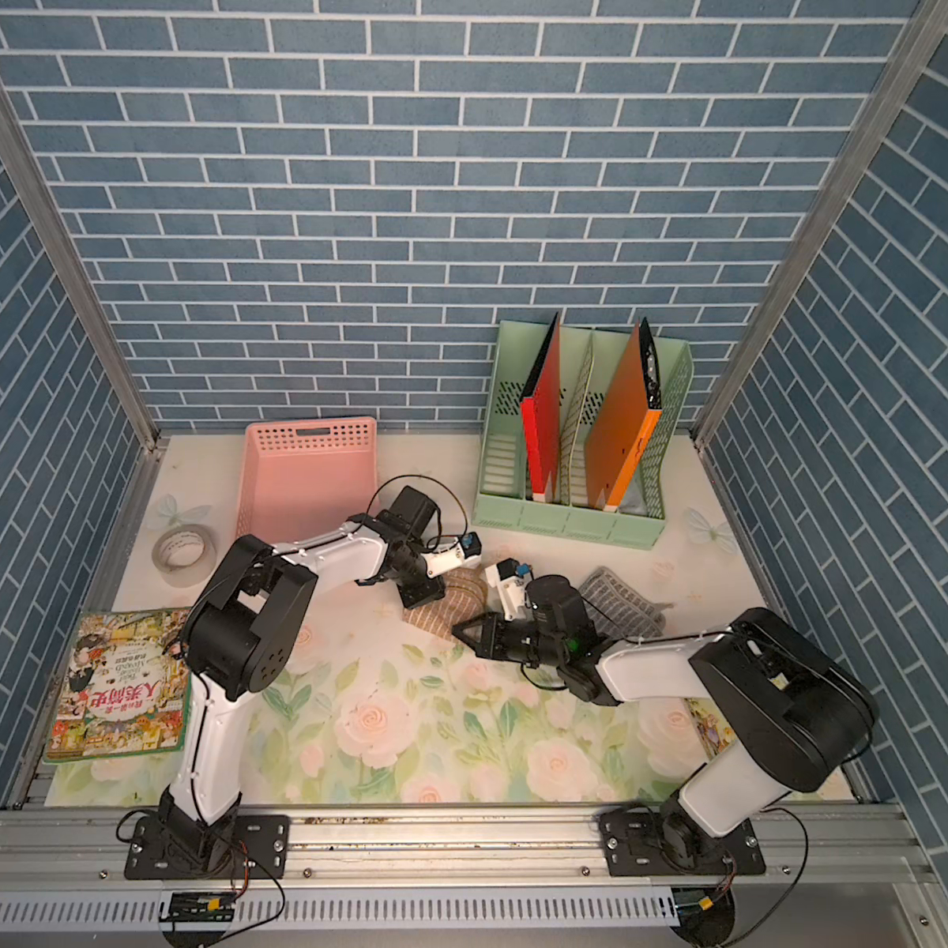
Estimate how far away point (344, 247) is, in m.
0.95
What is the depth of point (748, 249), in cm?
95.8
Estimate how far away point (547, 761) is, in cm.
82.3
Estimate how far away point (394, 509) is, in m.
0.82
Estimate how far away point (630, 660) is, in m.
0.64
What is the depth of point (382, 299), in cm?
102.4
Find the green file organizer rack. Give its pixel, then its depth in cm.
(588, 359), 105.1 cm
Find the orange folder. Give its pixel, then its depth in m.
(620, 432), 0.865 m
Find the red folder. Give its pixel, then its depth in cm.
(540, 400), 88.8 cm
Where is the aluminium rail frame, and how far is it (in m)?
(353, 876), 0.738 m
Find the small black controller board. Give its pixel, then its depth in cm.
(182, 904), 72.6 cm
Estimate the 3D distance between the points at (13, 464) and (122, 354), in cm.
35.1
